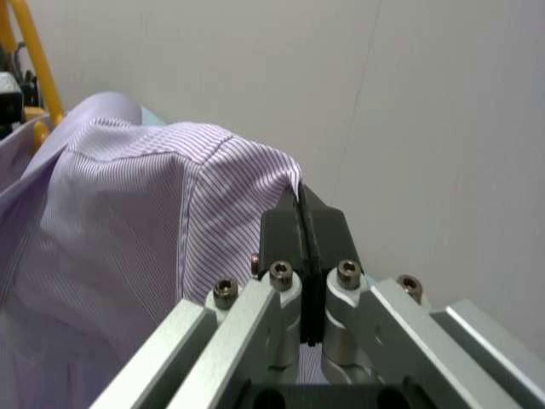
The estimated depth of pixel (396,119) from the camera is 51.7 cm.
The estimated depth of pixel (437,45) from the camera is 46.4 cm.
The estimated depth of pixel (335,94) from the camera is 59.8 cm.
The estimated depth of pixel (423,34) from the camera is 47.8 cm.
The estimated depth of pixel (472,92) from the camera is 43.4 cm.
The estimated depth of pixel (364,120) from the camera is 56.2 cm.
